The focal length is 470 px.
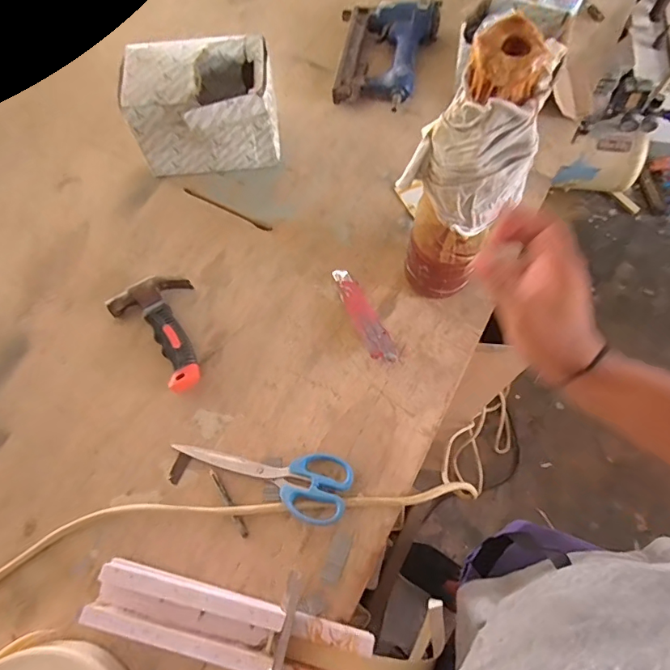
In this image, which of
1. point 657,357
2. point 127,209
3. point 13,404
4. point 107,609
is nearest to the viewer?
point 107,609

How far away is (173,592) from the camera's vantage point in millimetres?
447

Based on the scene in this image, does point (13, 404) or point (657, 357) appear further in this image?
point (657, 357)

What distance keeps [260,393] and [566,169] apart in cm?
143.3

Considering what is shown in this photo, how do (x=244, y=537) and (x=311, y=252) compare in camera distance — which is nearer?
(x=244, y=537)

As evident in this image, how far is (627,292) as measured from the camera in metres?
1.526

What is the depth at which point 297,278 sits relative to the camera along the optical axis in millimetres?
629

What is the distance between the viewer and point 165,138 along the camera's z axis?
25.05 inches

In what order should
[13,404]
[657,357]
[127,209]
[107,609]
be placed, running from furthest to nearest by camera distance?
[657,357] → [127,209] → [13,404] → [107,609]

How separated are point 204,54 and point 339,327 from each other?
40.4 centimetres

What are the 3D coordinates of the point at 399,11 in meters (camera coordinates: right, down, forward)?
(0.106, -0.531, 0.768)

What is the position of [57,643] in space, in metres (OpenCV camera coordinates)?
(-0.267, 0.298, 0.451)

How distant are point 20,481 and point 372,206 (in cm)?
56.0

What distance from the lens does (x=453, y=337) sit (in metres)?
0.586

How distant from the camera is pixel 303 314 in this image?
1.994 ft

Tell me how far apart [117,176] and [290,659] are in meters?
0.669

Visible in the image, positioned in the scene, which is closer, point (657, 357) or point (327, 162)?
point (327, 162)

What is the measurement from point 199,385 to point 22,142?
1.706 feet

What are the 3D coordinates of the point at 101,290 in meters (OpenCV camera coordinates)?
(-0.312, -0.059, 0.625)

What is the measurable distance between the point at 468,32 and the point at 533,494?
1123 millimetres

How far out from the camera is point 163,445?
54.5 cm

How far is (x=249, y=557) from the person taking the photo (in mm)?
494

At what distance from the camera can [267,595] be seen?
1.566ft
